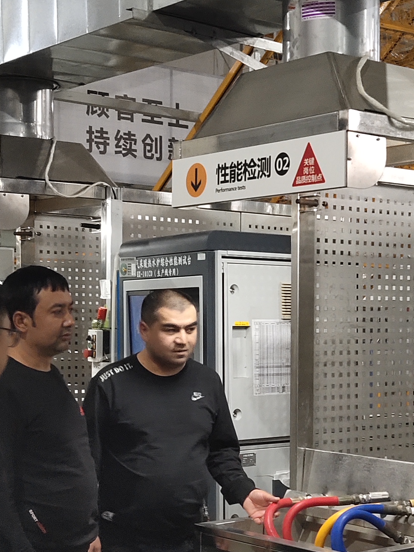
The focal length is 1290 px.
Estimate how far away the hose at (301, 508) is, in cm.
409.2
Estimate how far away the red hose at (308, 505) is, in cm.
409.2
